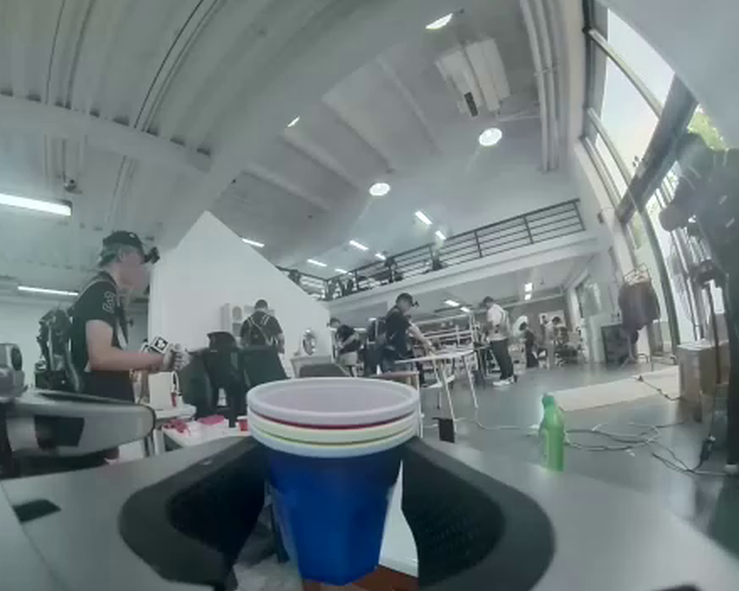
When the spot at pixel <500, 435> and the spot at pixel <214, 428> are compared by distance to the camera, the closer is the spot at pixel <214, 428>.
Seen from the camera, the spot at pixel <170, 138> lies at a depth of 4.9 ft.
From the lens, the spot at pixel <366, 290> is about 24.9 ft away.
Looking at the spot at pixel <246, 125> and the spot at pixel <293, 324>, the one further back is the spot at pixel <293, 324>.
